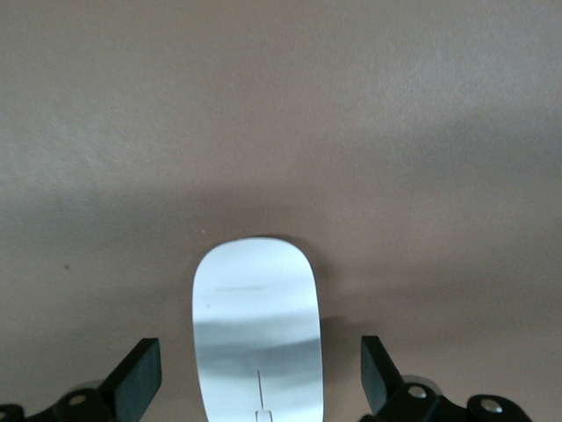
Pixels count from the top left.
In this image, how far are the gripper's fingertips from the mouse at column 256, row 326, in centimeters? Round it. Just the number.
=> 1
